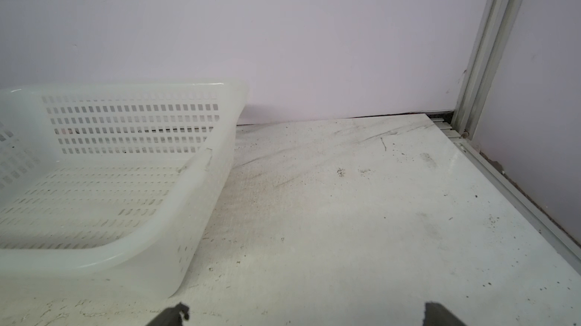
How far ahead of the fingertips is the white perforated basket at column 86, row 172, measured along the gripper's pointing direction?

10.1 in

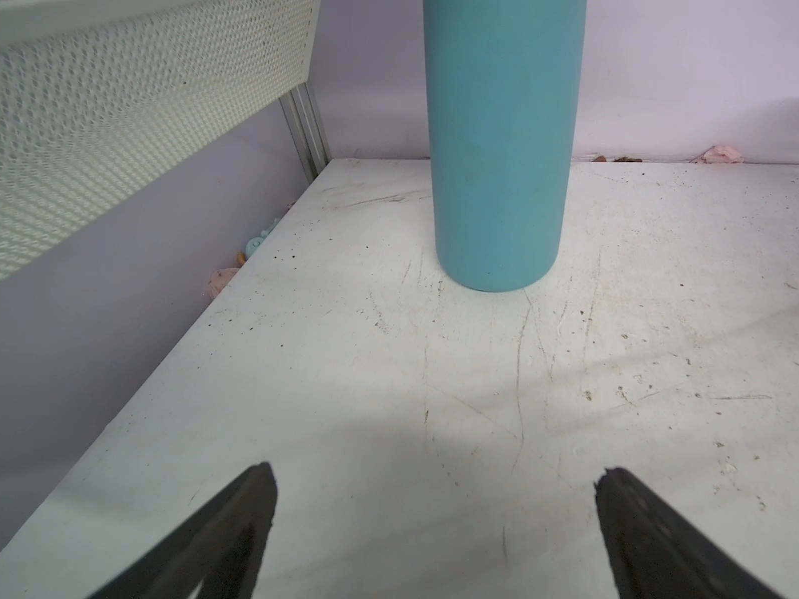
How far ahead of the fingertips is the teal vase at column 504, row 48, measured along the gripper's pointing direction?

5.0 in

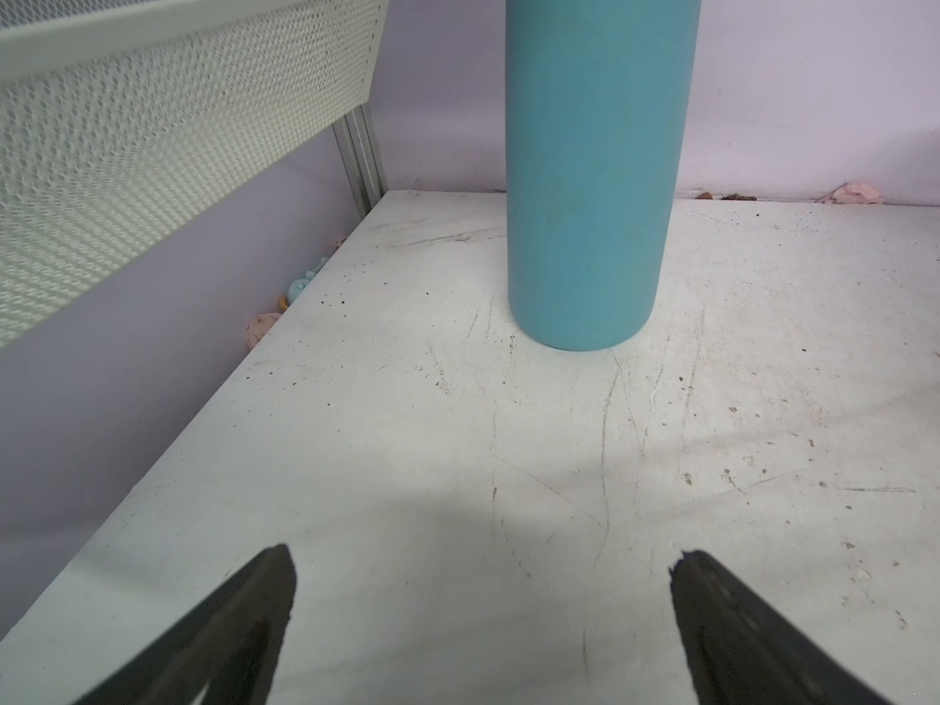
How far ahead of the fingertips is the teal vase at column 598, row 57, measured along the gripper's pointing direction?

4.9 in

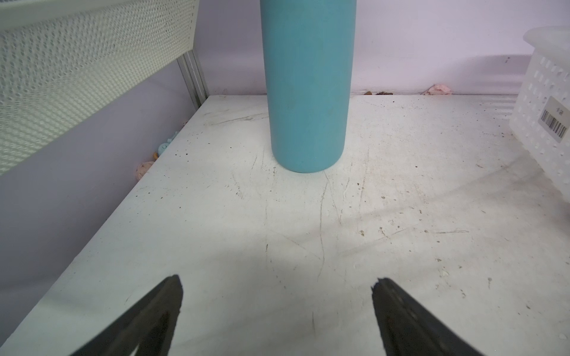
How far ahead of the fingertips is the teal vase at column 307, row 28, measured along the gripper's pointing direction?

5.0 in

